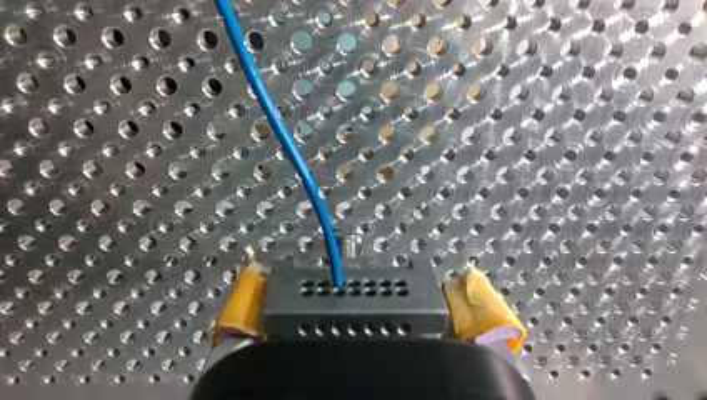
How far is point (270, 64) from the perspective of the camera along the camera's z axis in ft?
0.736

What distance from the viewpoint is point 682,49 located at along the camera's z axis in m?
0.230

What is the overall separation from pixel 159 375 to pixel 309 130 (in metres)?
0.176

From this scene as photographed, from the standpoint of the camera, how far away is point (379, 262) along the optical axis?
27.2 cm

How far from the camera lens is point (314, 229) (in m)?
0.261

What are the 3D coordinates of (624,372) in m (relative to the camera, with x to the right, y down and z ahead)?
(0.168, 0.099, 0.315)

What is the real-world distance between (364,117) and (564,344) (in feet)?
0.607

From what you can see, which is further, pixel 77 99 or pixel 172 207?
pixel 172 207

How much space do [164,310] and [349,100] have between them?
0.155 metres

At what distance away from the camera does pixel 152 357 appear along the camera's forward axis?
29.2cm

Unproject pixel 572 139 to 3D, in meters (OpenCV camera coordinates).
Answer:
(0.106, -0.037, 0.246)

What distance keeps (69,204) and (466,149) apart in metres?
0.197

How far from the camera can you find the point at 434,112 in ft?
0.779

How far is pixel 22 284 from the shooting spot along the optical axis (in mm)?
267

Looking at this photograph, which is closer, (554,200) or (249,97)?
(249,97)

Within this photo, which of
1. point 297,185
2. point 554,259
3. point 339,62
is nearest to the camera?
point 339,62

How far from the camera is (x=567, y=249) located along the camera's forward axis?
275 millimetres

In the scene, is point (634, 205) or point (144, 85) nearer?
point (144, 85)

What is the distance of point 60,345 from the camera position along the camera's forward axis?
285 millimetres

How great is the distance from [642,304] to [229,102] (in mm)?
254

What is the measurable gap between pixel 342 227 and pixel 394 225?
0.089 ft

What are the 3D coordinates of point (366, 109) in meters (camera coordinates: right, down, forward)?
(0.005, -0.050, 0.236)

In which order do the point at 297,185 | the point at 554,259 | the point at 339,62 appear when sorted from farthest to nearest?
the point at 554,259 → the point at 297,185 → the point at 339,62
